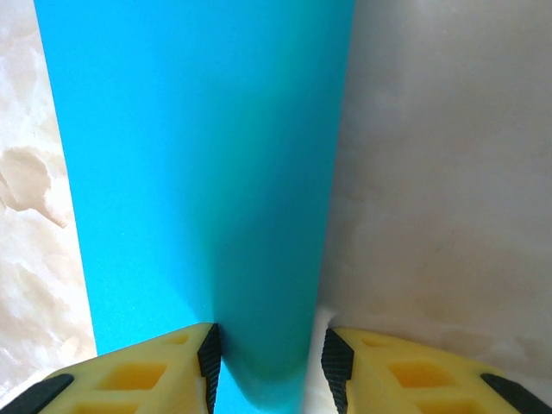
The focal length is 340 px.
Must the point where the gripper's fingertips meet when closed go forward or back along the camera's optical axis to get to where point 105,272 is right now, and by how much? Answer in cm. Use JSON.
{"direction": "forward", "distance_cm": 2.7}

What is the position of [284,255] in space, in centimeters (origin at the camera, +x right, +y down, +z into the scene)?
(0.2, 1.1, 8.3)

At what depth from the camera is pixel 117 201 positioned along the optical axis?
0.104 m

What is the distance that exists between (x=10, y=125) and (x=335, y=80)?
0.117 metres

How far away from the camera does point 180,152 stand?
86mm

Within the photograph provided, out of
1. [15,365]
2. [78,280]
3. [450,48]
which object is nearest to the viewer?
[450,48]

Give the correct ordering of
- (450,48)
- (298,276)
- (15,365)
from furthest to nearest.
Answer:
(15,365)
(298,276)
(450,48)

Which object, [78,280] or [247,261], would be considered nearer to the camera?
[247,261]

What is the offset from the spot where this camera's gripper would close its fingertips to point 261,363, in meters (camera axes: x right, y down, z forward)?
(-0.005, 0.009, 0.006)

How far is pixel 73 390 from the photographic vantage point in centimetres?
6.0

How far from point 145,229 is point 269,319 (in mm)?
46

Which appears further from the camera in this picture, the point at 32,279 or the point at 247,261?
the point at 32,279

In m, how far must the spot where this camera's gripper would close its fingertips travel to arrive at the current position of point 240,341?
0.014

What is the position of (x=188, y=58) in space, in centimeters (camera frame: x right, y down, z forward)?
(-2.0, -3.4, 7.6)

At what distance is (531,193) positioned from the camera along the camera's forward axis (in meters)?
0.060

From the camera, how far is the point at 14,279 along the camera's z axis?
0.156m

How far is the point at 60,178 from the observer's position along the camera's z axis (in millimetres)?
115

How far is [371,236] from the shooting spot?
0.076 m

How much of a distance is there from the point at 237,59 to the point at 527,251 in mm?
69

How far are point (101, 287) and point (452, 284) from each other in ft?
0.381

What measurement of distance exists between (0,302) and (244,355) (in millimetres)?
148

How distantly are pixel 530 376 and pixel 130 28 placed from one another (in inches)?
4.70

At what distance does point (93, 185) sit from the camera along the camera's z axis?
10.7 cm

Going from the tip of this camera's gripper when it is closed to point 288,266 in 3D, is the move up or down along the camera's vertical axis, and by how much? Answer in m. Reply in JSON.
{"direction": "up", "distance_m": 0.022}

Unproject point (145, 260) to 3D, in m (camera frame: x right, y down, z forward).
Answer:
(-0.041, 0.016, 0.107)

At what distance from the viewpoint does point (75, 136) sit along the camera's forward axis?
10.4cm

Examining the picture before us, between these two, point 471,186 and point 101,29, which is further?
point 101,29
